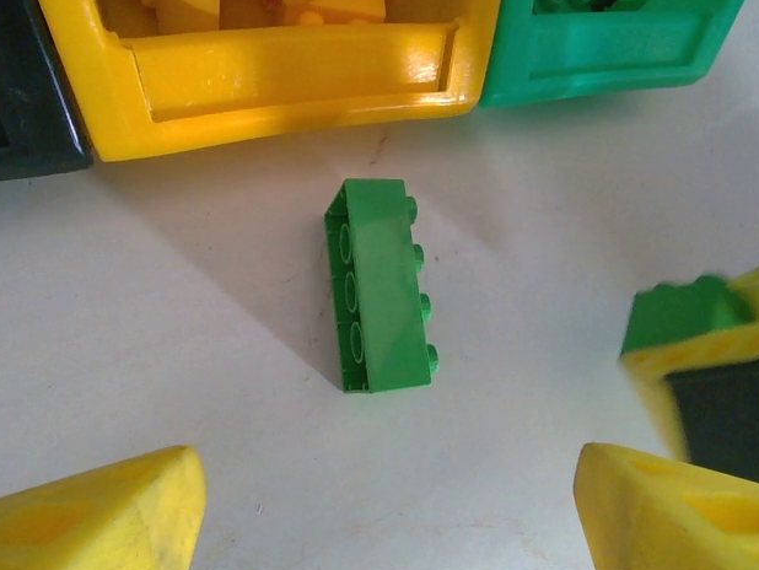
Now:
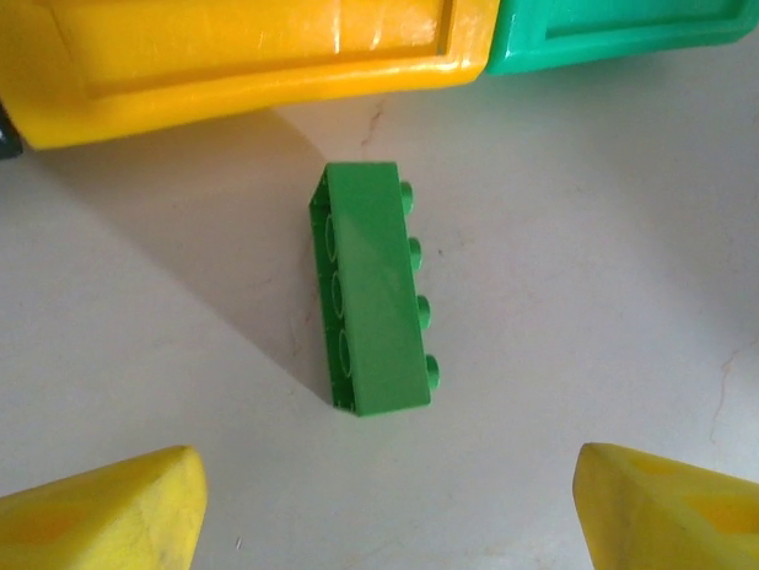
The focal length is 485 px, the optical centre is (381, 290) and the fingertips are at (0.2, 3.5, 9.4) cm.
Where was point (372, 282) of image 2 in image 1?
[382, 278]
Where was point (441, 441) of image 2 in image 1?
[438, 421]
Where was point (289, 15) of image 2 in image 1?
[317, 57]
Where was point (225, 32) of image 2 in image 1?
[265, 70]
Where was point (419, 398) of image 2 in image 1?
[421, 379]
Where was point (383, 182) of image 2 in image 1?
[392, 195]
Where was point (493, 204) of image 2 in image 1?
[484, 218]
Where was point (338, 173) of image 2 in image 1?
[354, 188]
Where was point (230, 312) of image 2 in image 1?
[254, 307]
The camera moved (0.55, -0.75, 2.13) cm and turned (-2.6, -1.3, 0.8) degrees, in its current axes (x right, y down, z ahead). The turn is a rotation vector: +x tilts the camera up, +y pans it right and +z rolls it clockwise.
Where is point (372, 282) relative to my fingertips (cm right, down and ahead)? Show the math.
Same point in image 1: (382, 278)
Lens distortion: small
Without the rotation = (382, 278) rotated by (2.6, 1.3, -0.8) degrees = (393, 256)
Parallax in y = 256 - 282 = -26 px
Pixels from centre = 256 - 290 = -34 px
Depth = (focal length * move down - pixels from centre * move ahead) / parallax = (485 * (-0.75) - (-34) * 2.13) / (-26) = (-363.75 - (-72.42)) / (-26) = -291.33 / (-26) = 11.2 cm
Right of the camera = (x - centre x) * depth / focal length = (372 - 381) * 11.2 / 485 = -0.2 cm
Down from the camera = (y - centre y) * depth / focal length = (282 - 290) * 11.2 / 485 = -0.2 cm
Offset = (right, down, depth) - fingertips = (-0.2, -0.2, 11.2) - (0.2, 3.5, 9.4) = (-0.4, -3.7, 1.8) cm
Would the fingertips close on that exact spot? no
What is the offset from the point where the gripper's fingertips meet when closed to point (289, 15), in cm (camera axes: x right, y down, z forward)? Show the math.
Same point in image 1: (317, 57)
Lens distortion: small
Without the rotation = (317, 57) rotated by (2.6, 1.3, -0.8) degrees = (323, 31)
Parallax in x = 323 - 289 = 34 px
Pixels from centre = 323 - 381 = -58 px
Depth = (focal length * move right - pixels from centre * move ahead) / parallax = (485 * 0.55 - (-58) * 2.13) / 34 = (266.75 - (-123.54)) / 34 = 390.29 / 34 = 11.5 cm
Right of the camera = (x - centre x) * depth / focal length = (289 - 381) * 11.5 / 485 = -2.2 cm
Down from the camera = (y - centre y) * depth / focal length = (15 - 290) * 11.5 / 485 = -6.5 cm
Offset = (right, down, depth) - fingertips = (-2.2, -6.5, 11.5) - (0.2, 3.5, 9.4) = (-2.4, -10.0, 2.1) cm
Would the fingertips close on that exact spot? no
